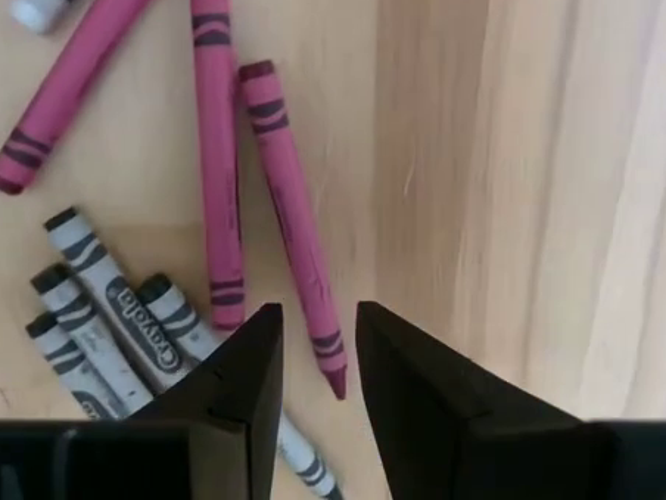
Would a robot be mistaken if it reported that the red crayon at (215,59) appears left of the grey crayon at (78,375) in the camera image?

yes

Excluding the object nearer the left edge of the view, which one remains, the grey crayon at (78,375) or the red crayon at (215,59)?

the red crayon

